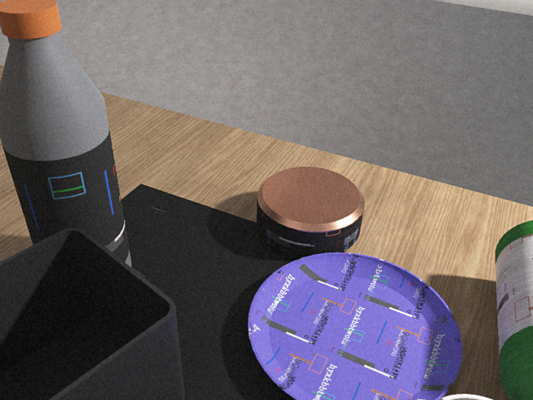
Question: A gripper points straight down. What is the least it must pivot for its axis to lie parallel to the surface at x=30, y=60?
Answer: 25°.

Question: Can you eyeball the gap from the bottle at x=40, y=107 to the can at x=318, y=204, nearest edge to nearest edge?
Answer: 101 mm.

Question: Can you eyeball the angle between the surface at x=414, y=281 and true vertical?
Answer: 42°.

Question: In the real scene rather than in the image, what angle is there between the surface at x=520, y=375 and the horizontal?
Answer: 74°.

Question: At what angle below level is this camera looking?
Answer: 37°.

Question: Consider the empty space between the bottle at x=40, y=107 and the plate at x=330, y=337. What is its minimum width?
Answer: 97 mm.

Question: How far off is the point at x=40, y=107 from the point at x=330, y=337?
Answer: 222 mm.

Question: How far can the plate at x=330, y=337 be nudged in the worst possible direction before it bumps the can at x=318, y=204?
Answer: 5 mm.

